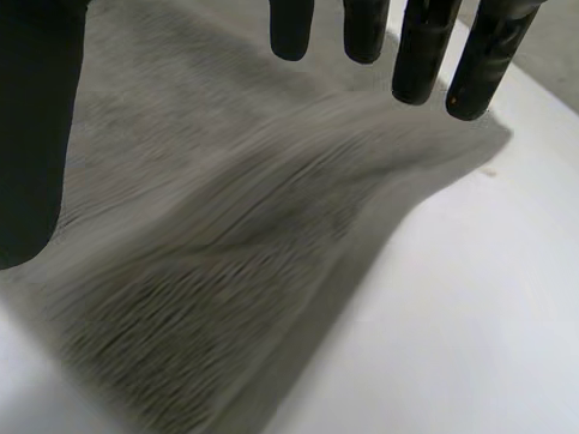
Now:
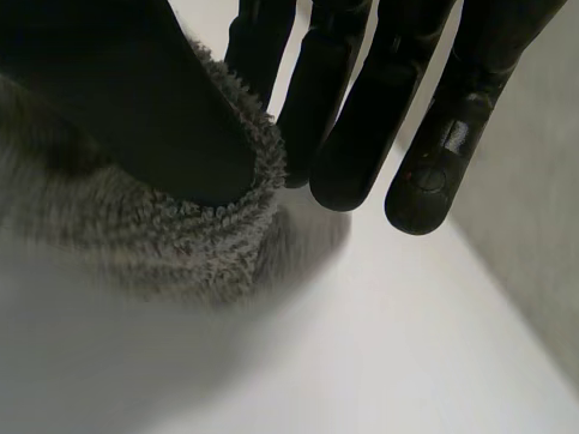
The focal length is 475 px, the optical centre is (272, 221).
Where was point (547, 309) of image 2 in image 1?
[576, 73]
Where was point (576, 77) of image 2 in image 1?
out of view
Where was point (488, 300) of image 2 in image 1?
[514, 81]
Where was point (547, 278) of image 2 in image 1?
[570, 42]
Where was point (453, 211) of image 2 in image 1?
[464, 9]
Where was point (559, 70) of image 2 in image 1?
out of view
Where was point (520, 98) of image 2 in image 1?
out of view
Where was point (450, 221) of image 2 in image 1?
[462, 20]
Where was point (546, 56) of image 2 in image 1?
out of view
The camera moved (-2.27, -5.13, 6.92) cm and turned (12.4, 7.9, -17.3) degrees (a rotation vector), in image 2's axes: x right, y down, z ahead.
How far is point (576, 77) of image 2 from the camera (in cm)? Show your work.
In image 1: out of view, so can't triangulate
Depth by eye: about 52.0 cm
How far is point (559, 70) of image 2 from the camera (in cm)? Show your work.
In image 1: out of view, so can't triangulate
Depth by eye: about 52.9 cm
